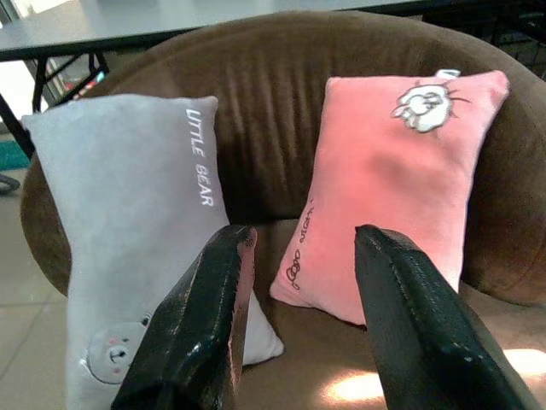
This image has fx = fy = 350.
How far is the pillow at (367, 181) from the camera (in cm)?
48.8
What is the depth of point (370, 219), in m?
0.470
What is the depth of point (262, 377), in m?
0.463
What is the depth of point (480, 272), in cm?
54.1
